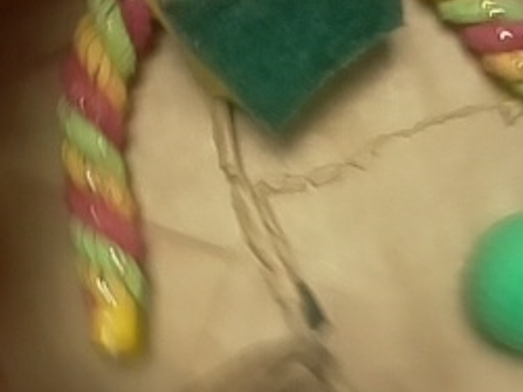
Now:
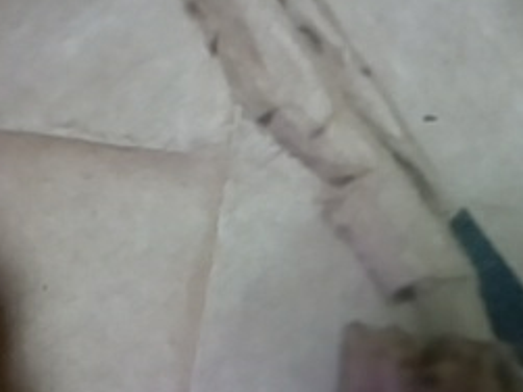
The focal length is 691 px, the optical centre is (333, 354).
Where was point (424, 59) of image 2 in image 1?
[299, 233]
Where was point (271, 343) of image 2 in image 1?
[238, 310]
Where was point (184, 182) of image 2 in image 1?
[220, 257]
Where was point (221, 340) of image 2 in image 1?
[223, 307]
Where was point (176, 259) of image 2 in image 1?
[214, 280]
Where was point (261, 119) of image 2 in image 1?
[247, 243]
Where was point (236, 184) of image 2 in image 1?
[236, 261]
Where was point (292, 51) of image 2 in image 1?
[260, 224]
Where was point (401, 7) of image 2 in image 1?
[294, 217]
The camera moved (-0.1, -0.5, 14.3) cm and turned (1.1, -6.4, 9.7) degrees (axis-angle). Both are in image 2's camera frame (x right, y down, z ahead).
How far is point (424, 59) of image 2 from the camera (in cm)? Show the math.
Match in image 1: (299, 233)
Lens distortion: small
With the camera's turn undone = (299, 233) rotated by (-1.1, 6.4, -9.7) degrees = (357, 248)
Shift in y = 248 − 59 = 189 px
Pixels from centre = 248 − 354 = -106 px
Depth = (focal length × move down − pixels from centre × move ahead) ÷ shift = (691 × (-0.5) − (-106) × 14.3) ÷ 189 = (-345.5 − (-1515.8)) ÷ 189 = 1170.3 ÷ 189 = 6.2 cm
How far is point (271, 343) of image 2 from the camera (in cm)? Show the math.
Match in image 1: (238, 310)
Lens distortion: small
With the camera's turn undone = (238, 310) rotated by (-1.1, 6.4, -9.7) degrees = (311, 334)
Shift in x = 311 − 271 = 40 px
Pixels from centre = 311 − 333 = -22 px
Depth = (focal length × move right − pixels from centre × move ahead) ÷ shift = (691 × (-0.1) − (-22) × 14.3) ÷ 40 = (-69.1 − (-314.6)) ÷ 40 = 245.5 ÷ 40 = 6.1 cm
